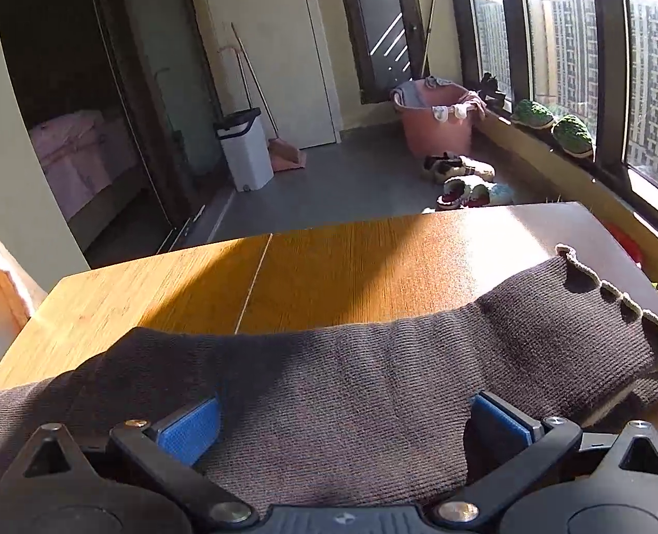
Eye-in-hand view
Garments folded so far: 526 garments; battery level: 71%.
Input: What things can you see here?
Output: Knitted garment, wooden table, pink tub, white bin, broom, dustpan, shoes, windows.
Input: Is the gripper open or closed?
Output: It is open.
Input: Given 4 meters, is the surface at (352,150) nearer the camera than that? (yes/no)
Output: yes
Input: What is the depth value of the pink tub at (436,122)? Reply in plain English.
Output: Estimated at 1.699 meters.
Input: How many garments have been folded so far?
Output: So far, 526 garments have been folded.
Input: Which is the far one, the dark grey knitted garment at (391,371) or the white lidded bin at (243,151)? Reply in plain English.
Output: The white lidded bin sits farther back.
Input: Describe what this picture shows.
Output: A gripper is held over a dark grey knitted garment on a wooden table, with a sunlit area behind it holding a pink tub, a bin, a broom and some shoes.
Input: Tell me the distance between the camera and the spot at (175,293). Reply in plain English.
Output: 0.309 meters, roughly.
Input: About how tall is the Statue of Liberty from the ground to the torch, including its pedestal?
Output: The Statue of Liberty is about 93 metres tall from the ground to the torch.
